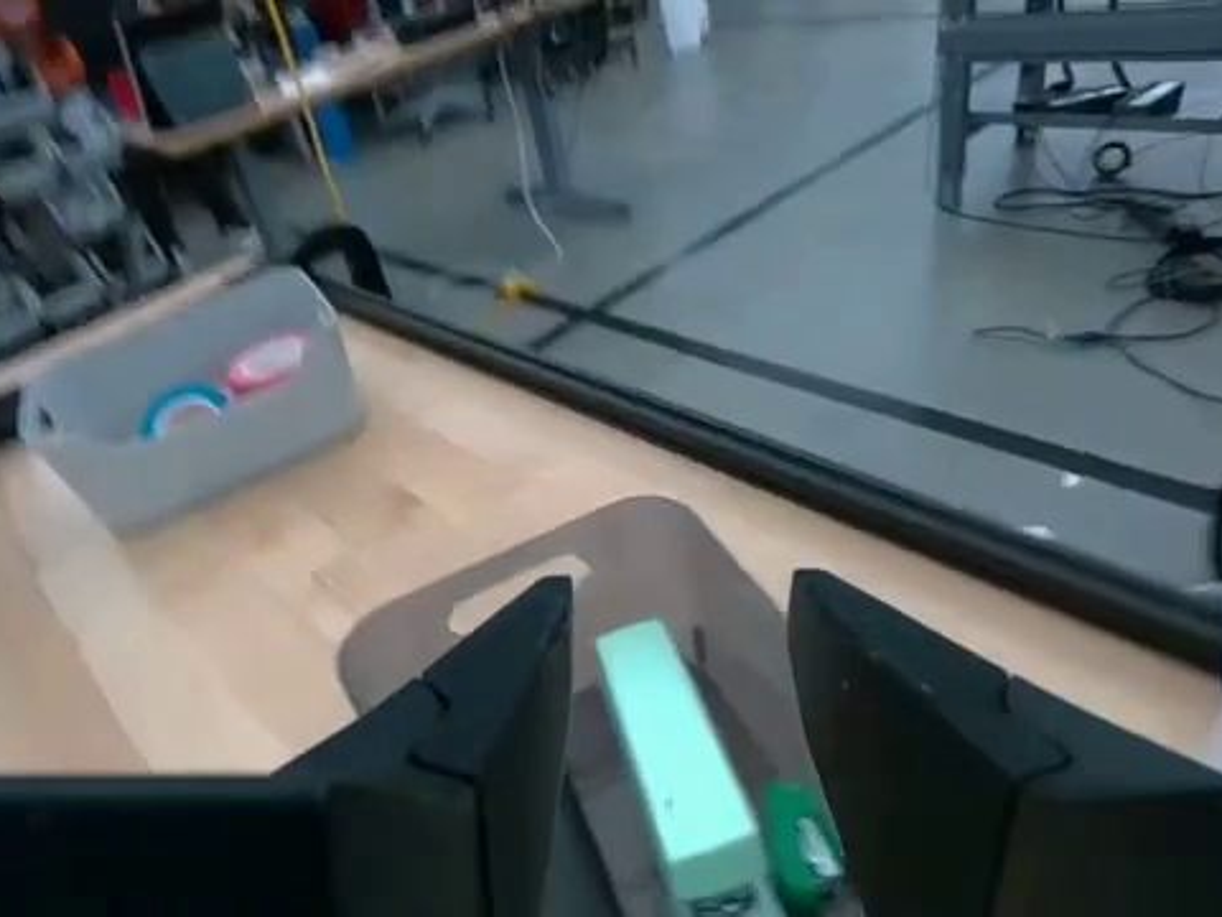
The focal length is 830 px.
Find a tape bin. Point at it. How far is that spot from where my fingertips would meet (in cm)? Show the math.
Where the fingertips would meet: at (679, 606), depth ≈ 10.9 cm
Tape bin: at (141, 480), depth ≈ 50.3 cm
Forward = object depth − fingertip depth = 50.3 − 10.9 = 39.4 cm
Right of the fingertips ≈ -29.1 cm
Down from the fingertips ≈ -1.0 cm
Straight-line distance = √(forward² + right² + down²) = √(39.4² + (-29.1)² + (-1.0)²) = 49.0 cm
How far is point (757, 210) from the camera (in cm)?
294.1
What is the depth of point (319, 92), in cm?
224.8
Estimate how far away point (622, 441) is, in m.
0.49
